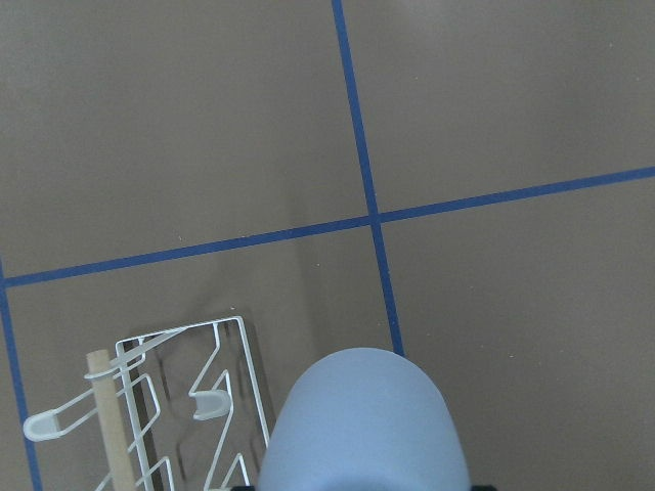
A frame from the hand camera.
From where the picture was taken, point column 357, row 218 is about 0.493 m away.
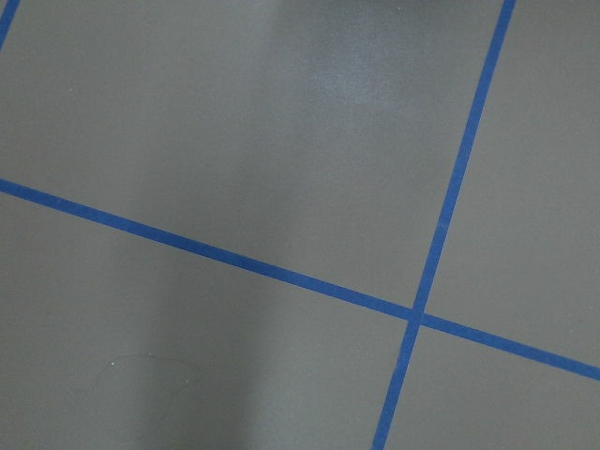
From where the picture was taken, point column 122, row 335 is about 0.349 m away.
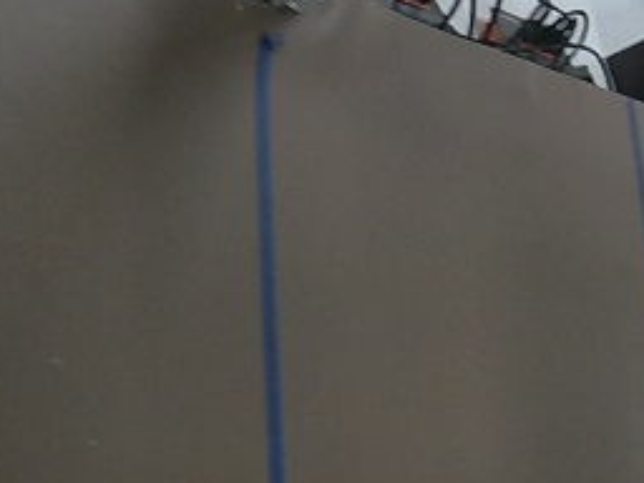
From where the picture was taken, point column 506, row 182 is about 0.844 m away.
